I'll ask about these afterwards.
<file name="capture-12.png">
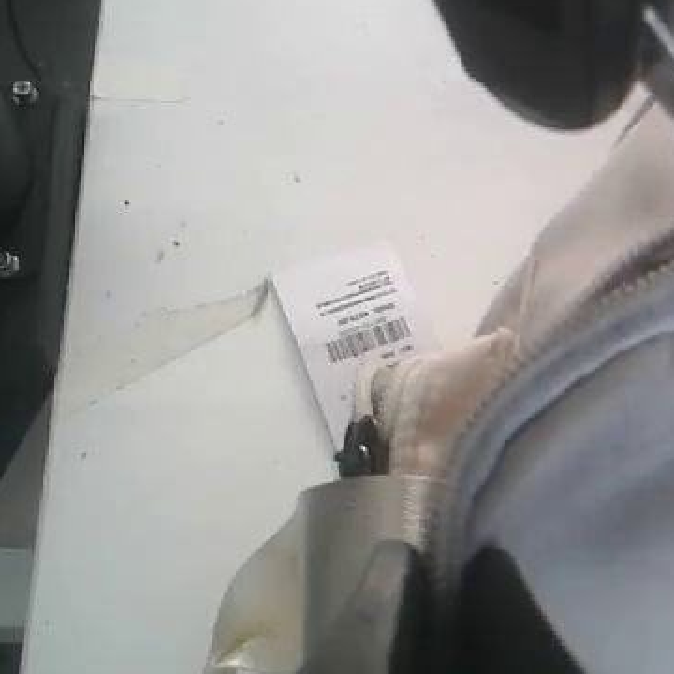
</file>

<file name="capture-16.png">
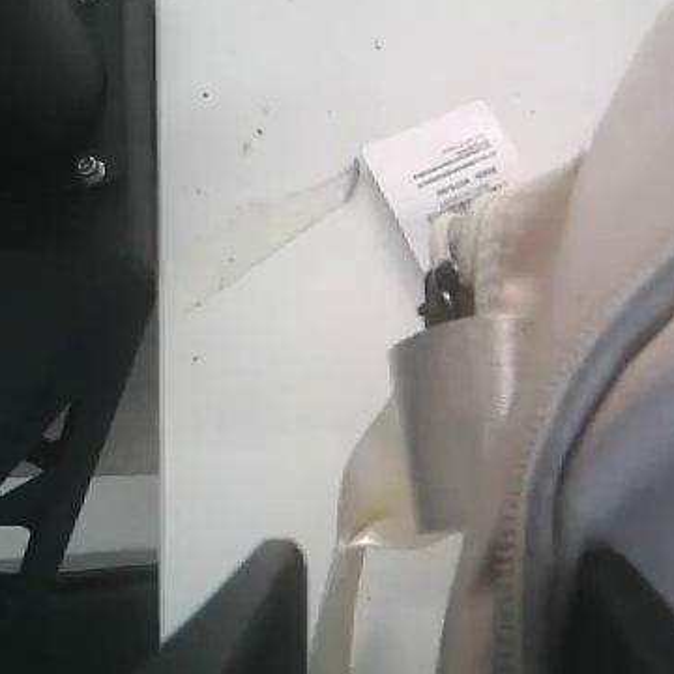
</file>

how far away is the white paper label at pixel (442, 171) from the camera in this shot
31.2cm
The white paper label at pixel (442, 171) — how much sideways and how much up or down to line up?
right: 0.3cm; up: 2.6cm
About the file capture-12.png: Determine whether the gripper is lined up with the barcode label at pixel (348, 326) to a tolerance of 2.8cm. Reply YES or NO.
NO
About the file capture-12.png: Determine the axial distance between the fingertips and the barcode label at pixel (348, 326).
21.4cm
